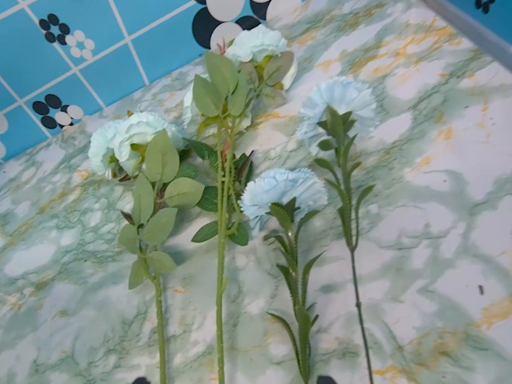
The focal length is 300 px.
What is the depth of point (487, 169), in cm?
23.3
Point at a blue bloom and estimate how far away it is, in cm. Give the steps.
Location: (281, 185)
Edge pixels: (241, 208), (321, 181)
Size in the image = √((321 − 241)² + (208 − 181)²) = 84 px
Physical size ≈ 6.4 cm
Depth = focal length × physical size ÷ size in the image = 300 × 6.4 ÷ 84 = 22.9 cm
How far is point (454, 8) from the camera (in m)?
0.393
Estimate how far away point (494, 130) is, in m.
0.246
